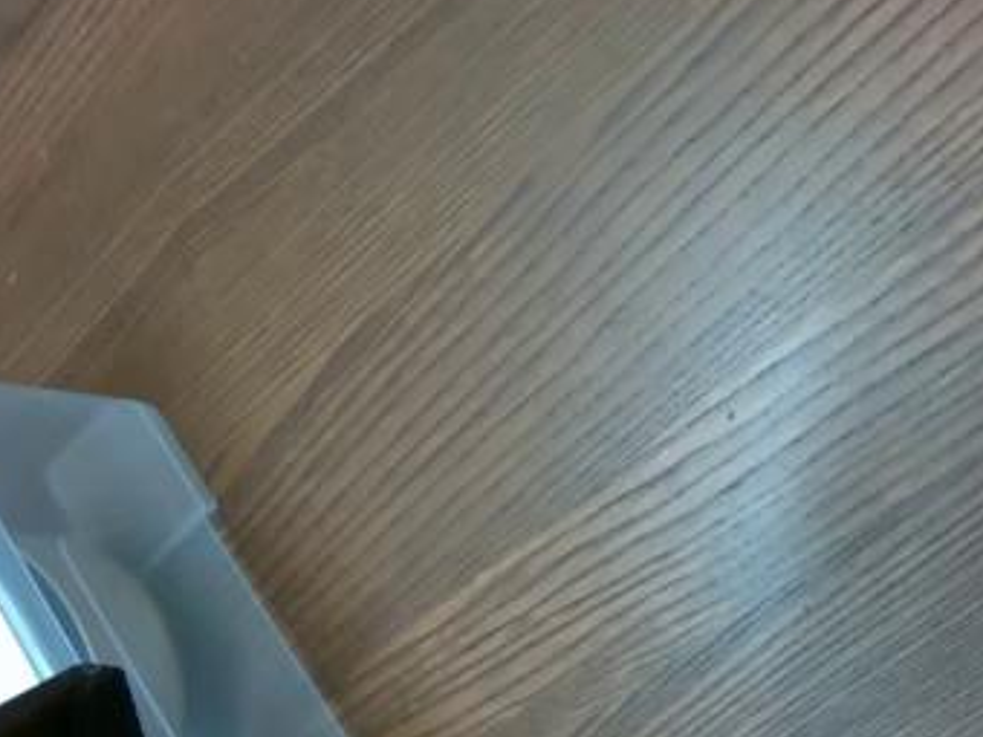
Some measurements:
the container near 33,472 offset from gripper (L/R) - 214 millimeters left
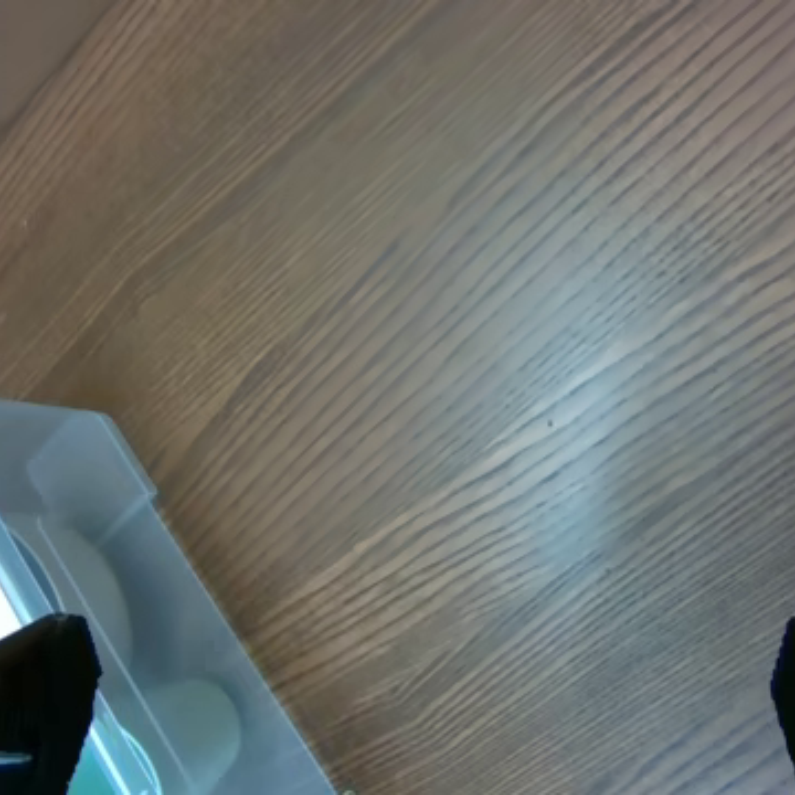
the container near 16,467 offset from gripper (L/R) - 214 millimeters left
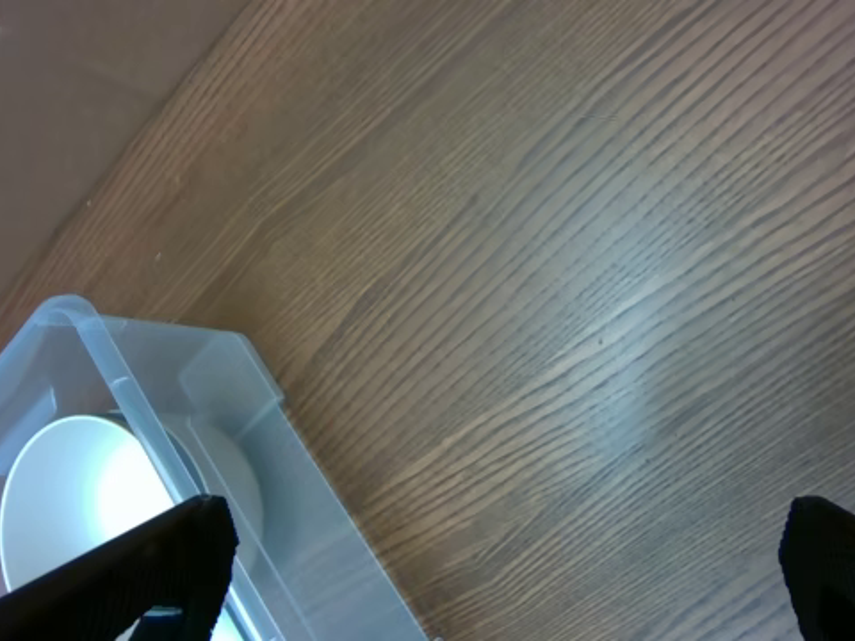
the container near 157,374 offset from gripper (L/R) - 212 millimeters left
